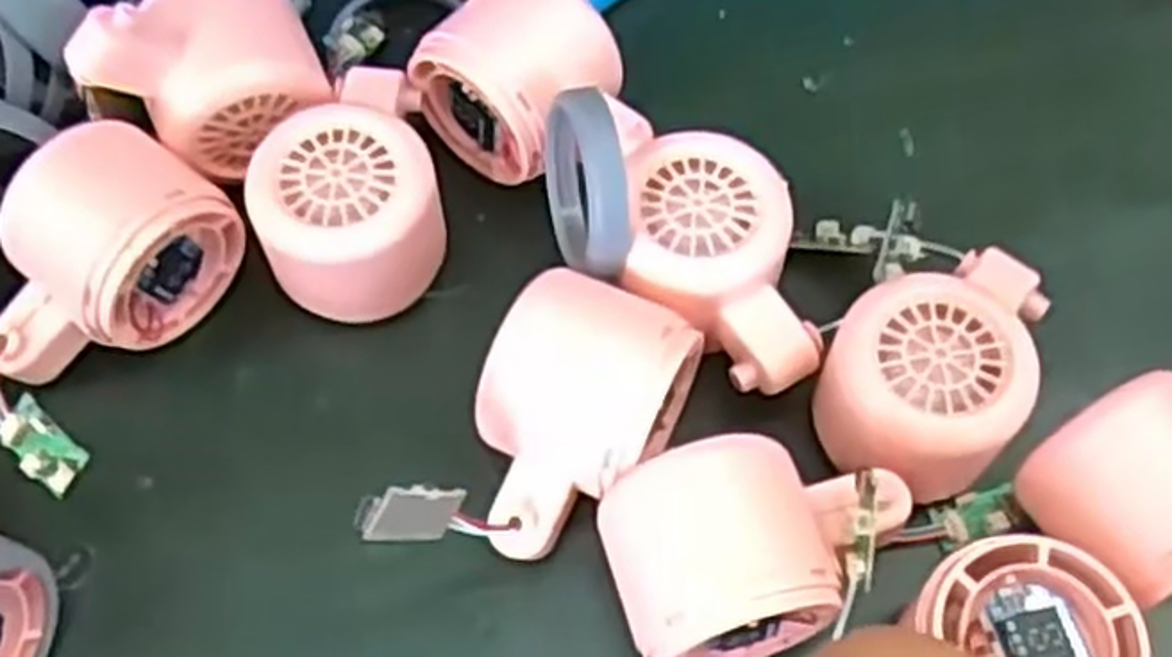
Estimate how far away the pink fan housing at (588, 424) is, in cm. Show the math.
Edges: (625, 291), (510, 559)
Physical size ~ 8.6 cm
Size in the image = sqrt((625 - 510)**2 + (559 - 291)**2) = 292 px
Focal length ~ 1230 px
Distance from the camera = focal length * physical size / size in the image = 1230 * 8.6 / 292 = 36.2 cm
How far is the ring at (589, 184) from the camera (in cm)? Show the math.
Edges: (579, 87), (597, 278)
Physical size ~ 5.9 cm
Size in the image = sqrt((597 - 579)**2 + (278 - 87)**2) = 192 px
Distance from the camera = focal length * physical size / size in the image = 1230 * 5.9 / 192 = 37.8 cm
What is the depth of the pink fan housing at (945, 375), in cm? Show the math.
Edges: (930, 271), (930, 502)
Physical size ~ 7.2 cm
Size in the image = 502 - 271 = 231 px
Distance from the camera = focal length * physical size / size in the image = 1230 * 7.2 / 231 = 38.3 cm
